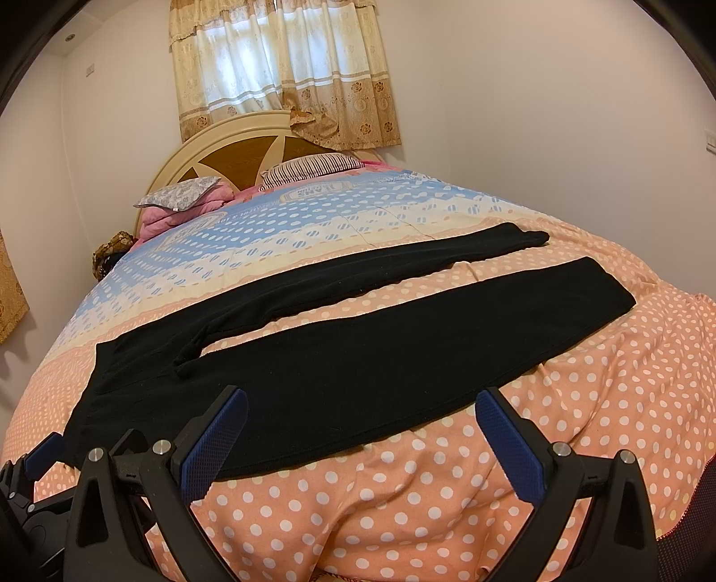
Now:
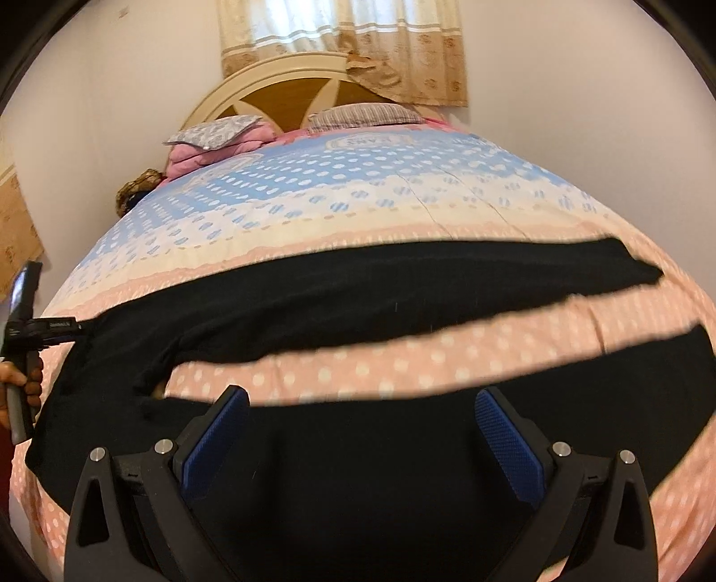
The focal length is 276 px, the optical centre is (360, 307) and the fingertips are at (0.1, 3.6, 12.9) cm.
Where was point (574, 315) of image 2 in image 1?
[458, 272]
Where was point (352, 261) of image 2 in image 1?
[313, 271]
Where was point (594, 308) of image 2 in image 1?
[473, 265]
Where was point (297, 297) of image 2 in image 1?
[282, 289]
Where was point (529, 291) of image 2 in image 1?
[426, 265]
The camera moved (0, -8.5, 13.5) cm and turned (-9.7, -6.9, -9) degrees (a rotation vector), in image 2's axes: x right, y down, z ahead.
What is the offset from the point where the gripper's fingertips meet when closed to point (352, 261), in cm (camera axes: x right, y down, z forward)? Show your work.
Match in image 1: (313, 271)
Lens distortion: small
Without the rotation = (313, 271) rotated by (9.7, 6.9, 9) degrees = (356, 218)
Disparity in y = 218 - 261 = -43 px
Pixels from centre = 218 - 307 = -89 px
Depth = (focal length * move down - pixels from centre * move ahead) / disparity = (276 * (-8.5) - (-89) * 13.5) / (-43) = (-2346 - (-1201.5)) / (-43) = -1144.5 / (-43) = 26.6 cm
Right of the camera = (x - centre x) * depth / focal length = (352 - 360) * 26.6 / 276 = -0.8 cm
Down from the camera = (y - centre y) * depth / focal length = (261 - 307) * 26.6 / 276 = -4.4 cm
Offset = (right, down, depth) - fingertips = (-0.8, -4.4, 26.6) - (0.1, 3.6, 12.9) = (-0.9, -8.0, 13.7) cm
Between the fingers? no
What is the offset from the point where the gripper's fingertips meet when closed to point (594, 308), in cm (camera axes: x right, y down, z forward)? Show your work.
Match in image 1: (473, 265)
Lens distortion: large, but it mostly cancels out here
Without the rotation = (473, 265) rotated by (9.7, 6.9, 9) degrees = (529, 235)
Disparity in y = 235 - 308 = -73 px
Pixels from centre = 235 - 307 = -72 px
Depth = (focal length * move down - pixels from centre * move ahead) / disparity = (276 * (-8.5) - (-72) * 13.5) / (-73) = (-2346 - (-972)) / (-73) = -1374 / (-73) = 18.8 cm
Right of the camera: about 21.9 cm
Down from the camera: about 0.1 cm
Offset = (right, down, depth) - fingertips = (21.9, 0.1, 18.8) - (0.1, 3.6, 12.9) = (21.8, -3.5, 5.9) cm
Between the fingers? no
